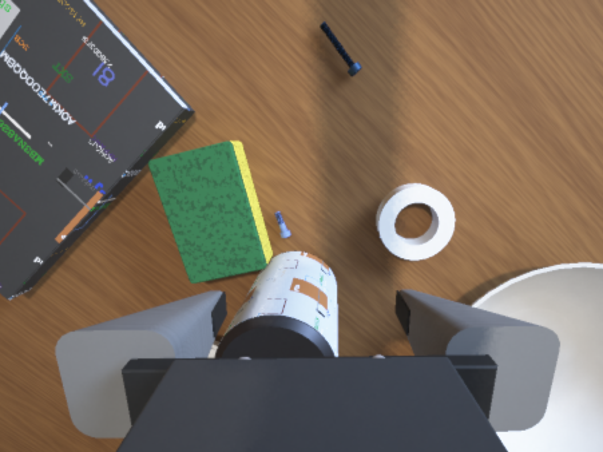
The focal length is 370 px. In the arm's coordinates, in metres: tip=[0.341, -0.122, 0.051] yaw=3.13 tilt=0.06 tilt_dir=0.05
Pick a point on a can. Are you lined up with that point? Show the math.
Can: pixel (286, 312)
Where the gripper would land: (322, 226)
Error right in the picture ~ -0.014 m
Error up in the picture ~ -0.020 m
Picture right, in the arm's axes = (cos(yaw), sin(yaw)) = (cos(3.13), sin(3.13)) = (-1.000, 0.012)
Picture up, in the arm's axes = (-sin(yaw), cos(yaw)) = (-0.012, -1.000)
Move = error right * picture right + error up * picture up = -0.014 * (-1.000, 0.012) + (-0.020) * (-0.012, -1.000) = (0.014, 0.020) m
New position = tip + move = (0.341, -0.122) + (0.014, 0.020) = (0.355, -0.102) m
Length of the move = sqrt(0.014**2 + 0.020**2) = 0.024 m
Lined up (within 0.02 m)? 0.024 >= 0.02, so no
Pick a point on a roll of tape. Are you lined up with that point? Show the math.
Roll of tape: pixel (431, 236)
Where the gripper would land: (322, 226)
Error right in the picture ~ 0.082 m
Error up in the picture ~ -0.003 m
Picture right, in the arm's axes = (cos(yaw), sin(yaw)) = (cos(3.13), sin(3.13)) = (-1.000, 0.012)
Picture up, in the arm's axes = (-sin(yaw), cos(yaw)) = (-0.012, -1.000)
Move = error right * picture right + error up * picture up = 0.082 * (-1.000, 0.012) + (-0.003) * (-0.012, -1.000) = (-0.082, 0.004) m
New position = tip + move = (0.341, -0.122) + (-0.082, 0.004) = (0.259, -0.118) m
Length of the move = sqrt((-0.082)**2 + 0.004**2) = 0.082 m
Lined up (within 0.02 m)? 0.082 >= 0.02, so no
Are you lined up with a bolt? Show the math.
Bolt: pixel (281, 225)
Where the gripper would land: (322, 226)
Error right in the picture ~ -0.031 m
Error up in the picture ~ 0.002 m
Picture right, in the arm's axes = (cos(yaw), sin(yaw)) = (cos(3.13), sin(3.13)) = (-1.000, 0.012)
Picture up, in the arm's axes = (-sin(yaw), cos(yaw)) = (-0.012, -1.000)
Move = error right * picture right + error up * picture up = -0.031 * (-1.000, 0.012) + 0.002 * (-0.012, -1.000) = (0.031, -0.002) m
New position = tip + move = (0.341, -0.122) + (0.031, -0.002) = (0.372, -0.124) m
Length of the move = sqrt(0.031**2 + (-0.002)**2) = 0.031 m
Lined up (within 0.02 m)? 0.031 >= 0.02, so no
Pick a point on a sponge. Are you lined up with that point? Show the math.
Sponge: pixel (213, 211)
Where the gripper would land: (322, 226)
Error right in the picture ~ -0.075 m
Error up in the picture ~ 0.017 m
Picture right, in the arm's axes = (cos(yaw), sin(yaw)) = (cos(3.13), sin(3.13)) = (-1.000, 0.012)
Picture up, in the arm's axes = (-sin(yaw), cos(yaw)) = (-0.012, -1.000)
Move = error right * picture right + error up * picture up = -0.075 * (-1.000, 0.012) + 0.017 * (-0.012, -1.000) = (0.075, -0.018) m
New position = tip + move = (0.341, -0.122) + (0.075, -0.018) = (0.416, -0.140) m
Length of the move = sqrt(0.075**2 + (-0.018)**2) = 0.077 m
Lined up (within 0.02 m)? 0.077 >= 0.02, so no
